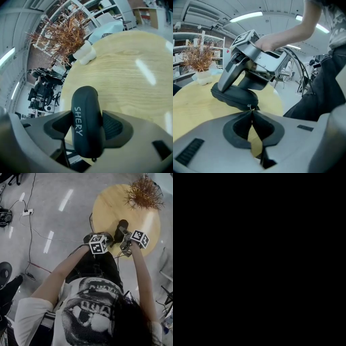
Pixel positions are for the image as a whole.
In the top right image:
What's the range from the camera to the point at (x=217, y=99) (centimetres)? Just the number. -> 14.2
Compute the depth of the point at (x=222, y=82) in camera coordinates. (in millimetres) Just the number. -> 110
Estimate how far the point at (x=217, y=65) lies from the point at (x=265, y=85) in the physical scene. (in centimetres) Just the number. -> 249.0
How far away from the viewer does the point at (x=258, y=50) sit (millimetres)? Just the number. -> 106
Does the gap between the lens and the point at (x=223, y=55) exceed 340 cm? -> nope
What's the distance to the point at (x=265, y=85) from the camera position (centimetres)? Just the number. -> 16.0
